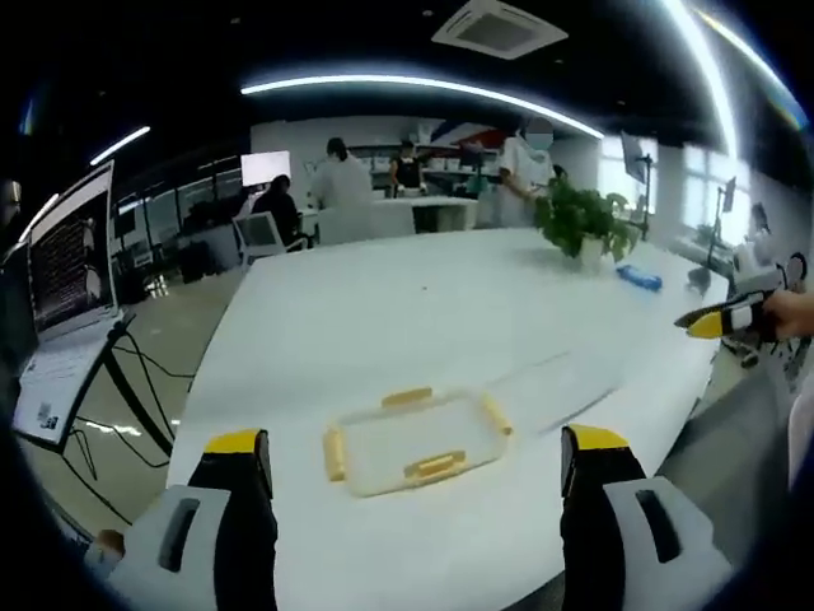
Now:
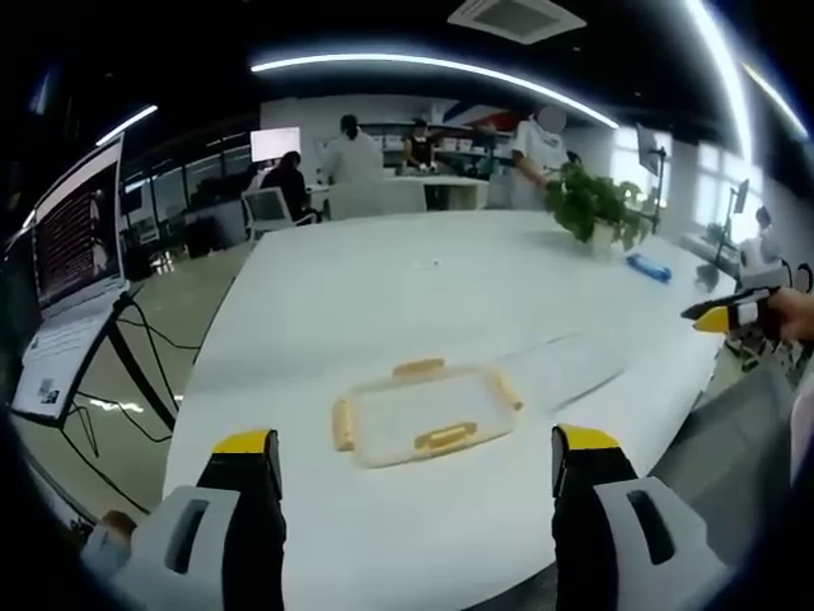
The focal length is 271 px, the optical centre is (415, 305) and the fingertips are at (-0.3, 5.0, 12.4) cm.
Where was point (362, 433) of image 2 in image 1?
[353, 464]
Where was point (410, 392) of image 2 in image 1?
[399, 422]
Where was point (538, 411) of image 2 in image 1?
[528, 435]
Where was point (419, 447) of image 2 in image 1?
[408, 476]
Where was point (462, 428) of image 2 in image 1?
[450, 456]
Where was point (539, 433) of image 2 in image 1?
[530, 457]
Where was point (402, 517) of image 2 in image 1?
[394, 545]
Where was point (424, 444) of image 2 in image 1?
[413, 473]
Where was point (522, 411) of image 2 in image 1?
[511, 436]
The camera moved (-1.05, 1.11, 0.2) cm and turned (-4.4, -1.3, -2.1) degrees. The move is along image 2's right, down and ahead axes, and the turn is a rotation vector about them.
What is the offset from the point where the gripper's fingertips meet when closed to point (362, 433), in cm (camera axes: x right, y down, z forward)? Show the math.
Same point in image 1: (353, 464)
Lens distortion: too large to triangulate
Estimated depth ≈ 25.5 cm
Right of the camera ≈ -5.4 cm
Down from the camera ≈ 13.2 cm
From the fingertips = (right, down, depth) − fingertips = (-5.4, 13.2, 25.5) − (-0.3, 5.0, 12.4) = (-5.1, 8.2, 13.1) cm
Is that point where the fingertips would close? no
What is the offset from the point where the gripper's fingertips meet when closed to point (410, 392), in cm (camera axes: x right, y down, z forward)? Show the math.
Same point in image 1: (399, 422)
Lens distortion: small
Corrected for the turn = (399, 422) rotated by (4.4, 1.3, 2.1) degrees = (402, 397)
Parallax in x = 402 − 410 = -8 px, too small to triangulate
Estimated depth ≈ 30.7 cm
Right of the camera ≈ -0.6 cm
Down from the camera ≈ 10.3 cm
From the fingertips = (right, down, depth) − fingertips = (-0.6, 10.3, 30.7) − (-0.3, 5.0, 12.4) = (-0.3, 5.3, 18.3) cm
Is that point where the fingertips would close? no
